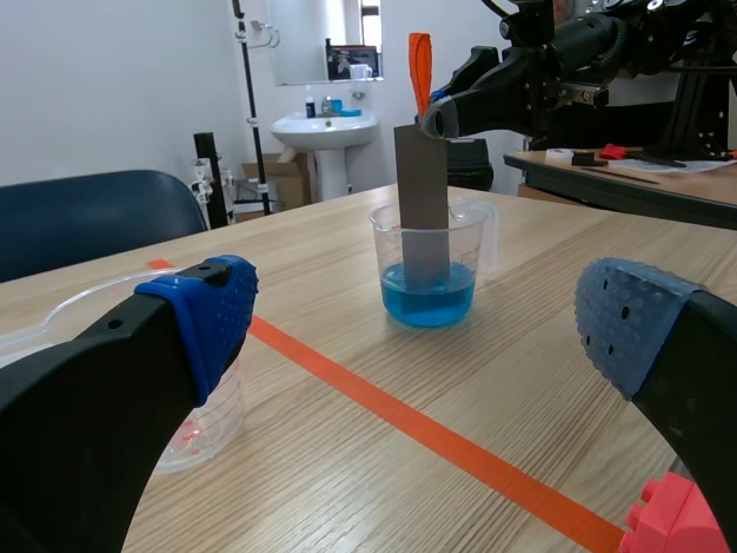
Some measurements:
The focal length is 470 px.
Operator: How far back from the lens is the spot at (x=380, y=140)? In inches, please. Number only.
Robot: 100.8
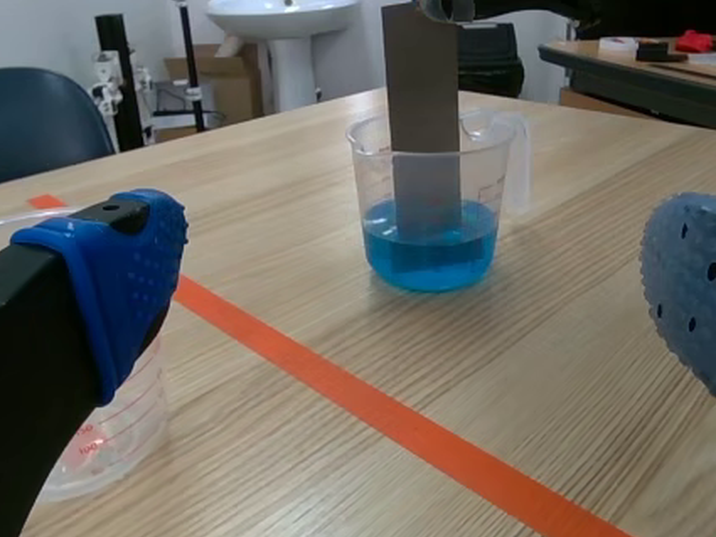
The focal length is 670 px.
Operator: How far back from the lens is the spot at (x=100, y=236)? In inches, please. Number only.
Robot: 3.7
